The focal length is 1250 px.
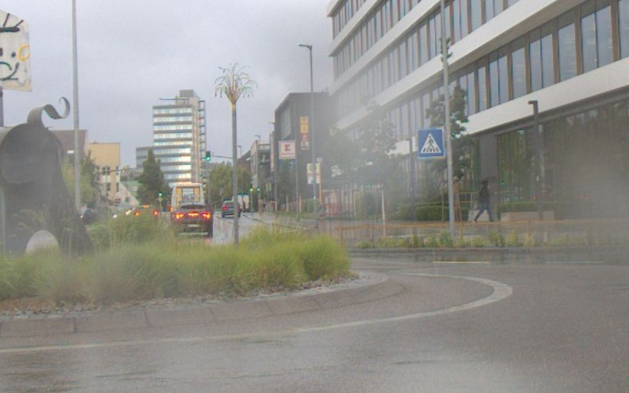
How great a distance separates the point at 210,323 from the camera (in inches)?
545

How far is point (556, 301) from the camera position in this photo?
15153 mm

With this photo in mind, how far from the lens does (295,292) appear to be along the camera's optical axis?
50.9ft

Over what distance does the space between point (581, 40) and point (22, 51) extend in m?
41.9

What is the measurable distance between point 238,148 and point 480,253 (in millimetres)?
17407

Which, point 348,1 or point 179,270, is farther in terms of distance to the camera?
point 348,1

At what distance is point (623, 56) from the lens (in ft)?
171

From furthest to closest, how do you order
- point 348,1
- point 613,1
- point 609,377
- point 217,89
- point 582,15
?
point 582,15 > point 613,1 > point 348,1 > point 217,89 > point 609,377

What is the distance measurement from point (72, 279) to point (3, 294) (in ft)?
5.11

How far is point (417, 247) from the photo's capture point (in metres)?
33.4

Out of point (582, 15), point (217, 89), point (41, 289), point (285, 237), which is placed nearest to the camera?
point (41, 289)

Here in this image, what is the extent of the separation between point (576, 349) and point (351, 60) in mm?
24142

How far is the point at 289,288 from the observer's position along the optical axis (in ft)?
51.5

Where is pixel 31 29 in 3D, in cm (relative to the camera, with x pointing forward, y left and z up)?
(1854, 419, 236)

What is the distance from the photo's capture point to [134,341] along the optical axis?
14.7 m

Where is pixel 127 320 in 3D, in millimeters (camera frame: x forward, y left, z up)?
(13554, 2005, -1268)

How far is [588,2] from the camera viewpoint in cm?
5629

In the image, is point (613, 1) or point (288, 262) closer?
point (288, 262)

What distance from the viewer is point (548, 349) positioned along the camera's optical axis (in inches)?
418

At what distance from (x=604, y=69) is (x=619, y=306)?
130 feet

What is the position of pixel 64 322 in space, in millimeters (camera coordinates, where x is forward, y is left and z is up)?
(13479, 2658, -1277)

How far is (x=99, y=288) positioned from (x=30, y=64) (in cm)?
518
